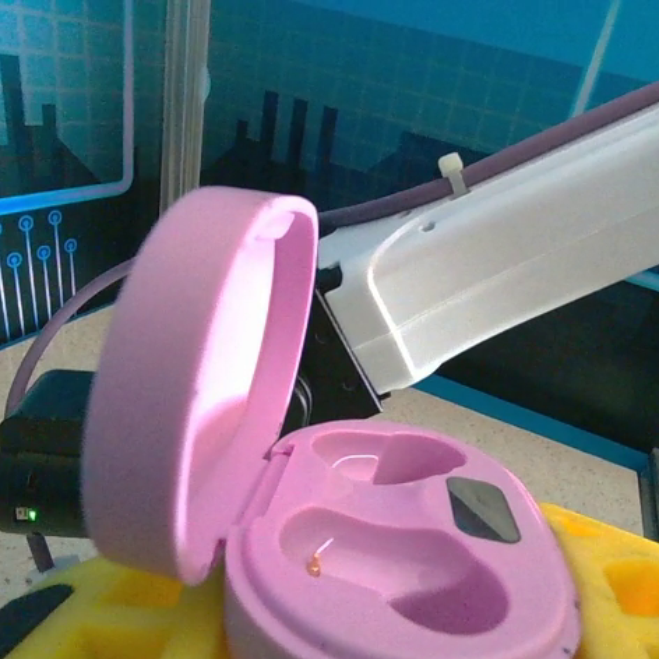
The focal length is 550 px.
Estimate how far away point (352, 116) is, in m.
0.672
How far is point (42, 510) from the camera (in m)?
0.207
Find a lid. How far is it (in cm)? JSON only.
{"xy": [193, 383], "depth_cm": 4.6}
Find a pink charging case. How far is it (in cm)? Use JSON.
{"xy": [380, 545], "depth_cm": 6.3}
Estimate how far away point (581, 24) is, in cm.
55.8
